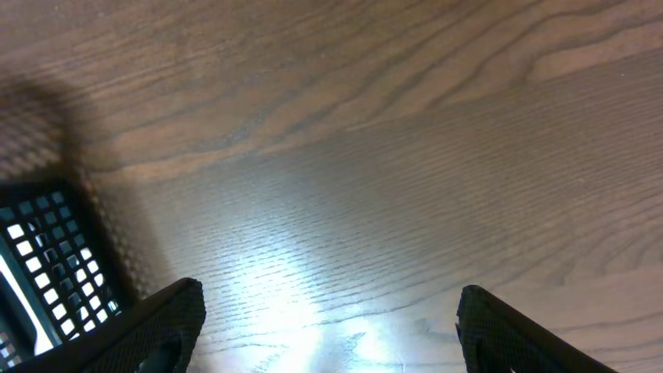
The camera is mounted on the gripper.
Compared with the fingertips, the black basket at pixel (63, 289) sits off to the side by 7.4 in to the left.
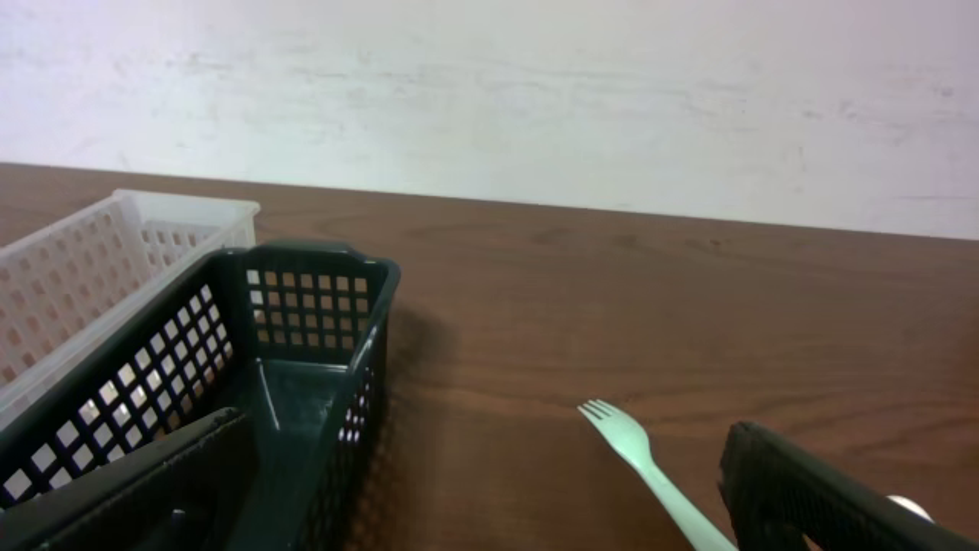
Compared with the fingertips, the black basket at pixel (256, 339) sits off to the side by 6.3 in to the left.
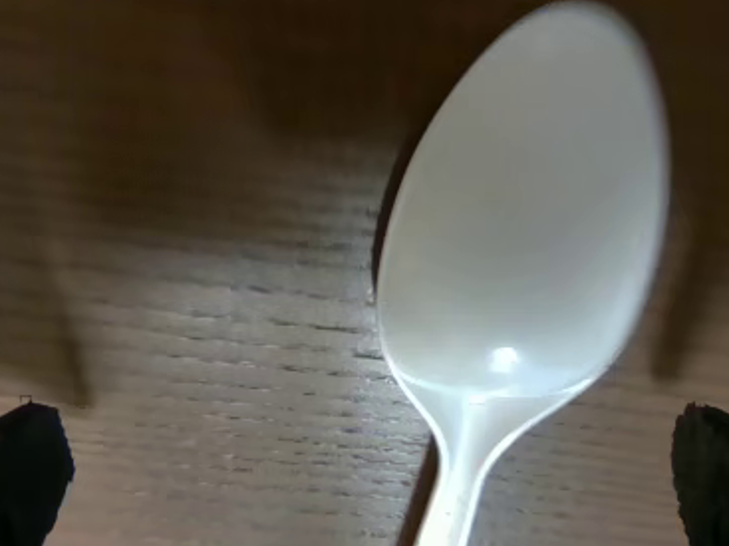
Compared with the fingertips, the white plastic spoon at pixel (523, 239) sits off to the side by 0.9 in to the right.
